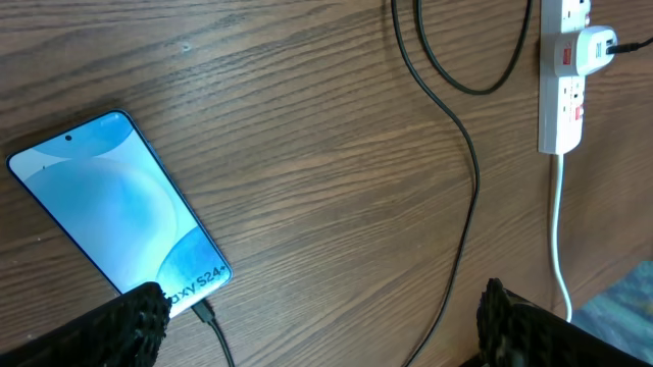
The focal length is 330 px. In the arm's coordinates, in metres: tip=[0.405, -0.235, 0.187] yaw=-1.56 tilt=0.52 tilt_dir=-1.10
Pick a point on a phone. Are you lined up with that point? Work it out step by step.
Phone: at (92, 173)
Going straight down, the gripper lands at: (214, 175)
Error right in the picture ≈ -0.079 m
Error up in the picture ≈ 0.010 m
Picture right, in the arm's axes = (cos(yaw), sin(yaw)) = (cos(-1.56), sin(-1.56)) = (0.011, -1.000)
Picture up, in the arm's axes = (-sin(yaw), cos(yaw)) = (1.000, 0.011)
Move = error right × picture right + error up × picture up = -0.079 × (0.011, -1.000) + 0.010 × (1.000, 0.011) = (0.009, 0.079) m
Target = tip + move = (0.405, -0.235) + (0.009, 0.079) = (0.414, -0.156) m
Distance to move = √(0.009² + 0.079²) = 0.080 m
Lined up (within 0.02 m)? 0.080 ≥ 0.02, so no
